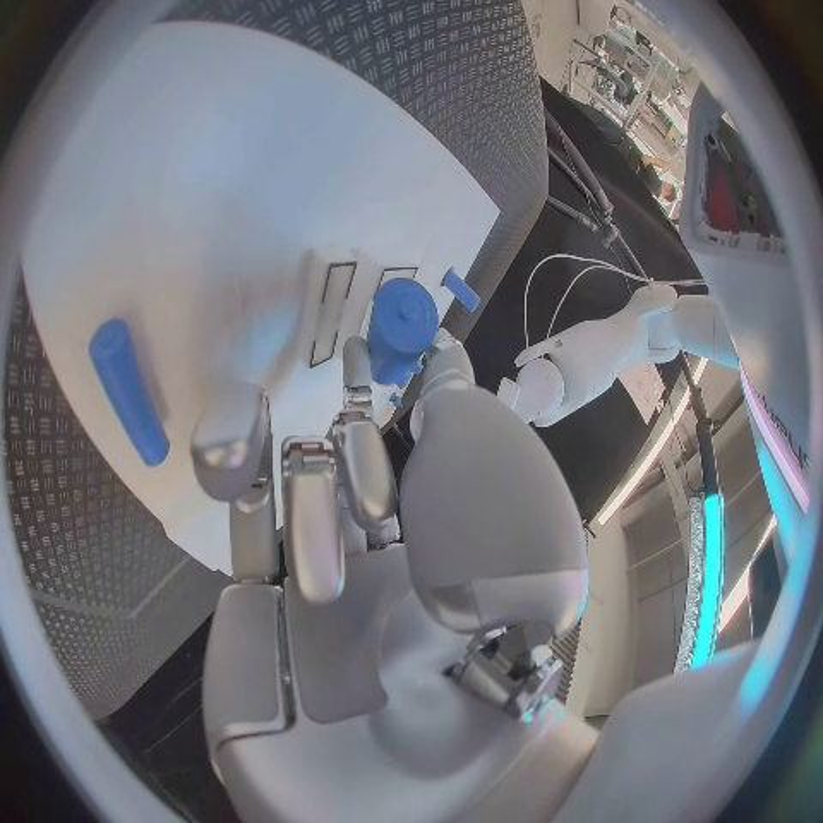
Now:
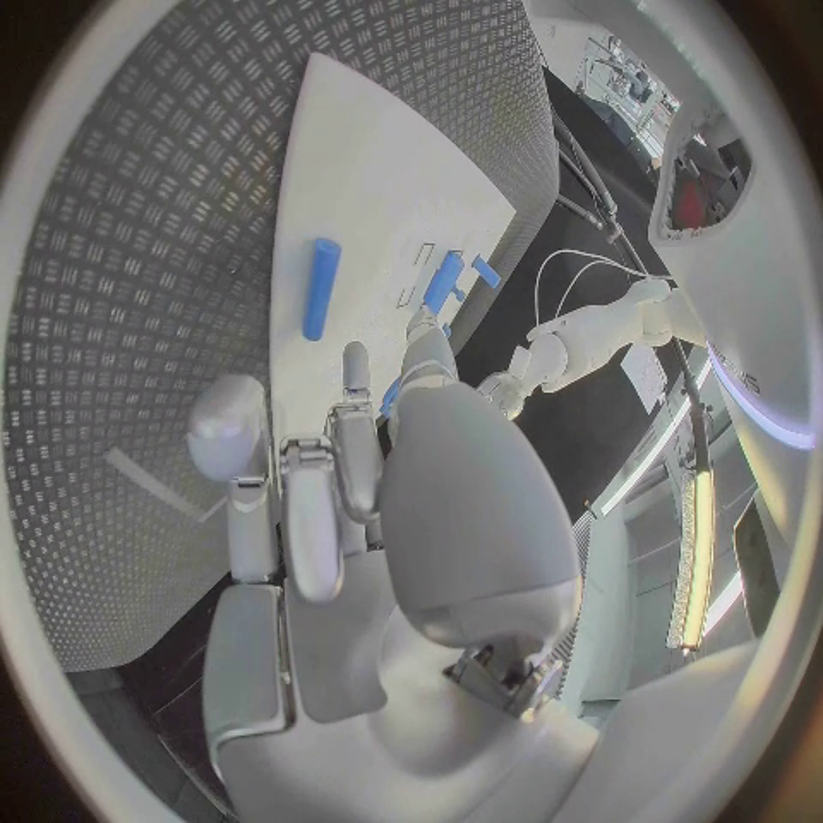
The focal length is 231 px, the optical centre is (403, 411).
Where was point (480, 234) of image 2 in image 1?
[451, 242]
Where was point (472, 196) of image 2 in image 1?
[427, 185]
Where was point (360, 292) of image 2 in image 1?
[237, 367]
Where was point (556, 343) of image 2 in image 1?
[550, 370]
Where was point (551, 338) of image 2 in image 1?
[543, 364]
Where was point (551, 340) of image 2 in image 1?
[543, 366]
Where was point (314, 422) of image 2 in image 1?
hidden
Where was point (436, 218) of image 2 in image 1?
[361, 224]
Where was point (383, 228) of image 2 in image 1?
[239, 264]
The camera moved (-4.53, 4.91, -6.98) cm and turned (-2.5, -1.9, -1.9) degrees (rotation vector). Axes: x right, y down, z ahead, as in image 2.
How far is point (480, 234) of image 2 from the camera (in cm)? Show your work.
In image 1: (451, 242)
Lens distortion: too large to triangulate
Depth ~ 26.7 cm
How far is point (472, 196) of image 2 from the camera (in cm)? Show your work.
In image 1: (427, 185)
Lens distortion: too large to triangulate
Depth ~ 18.9 cm
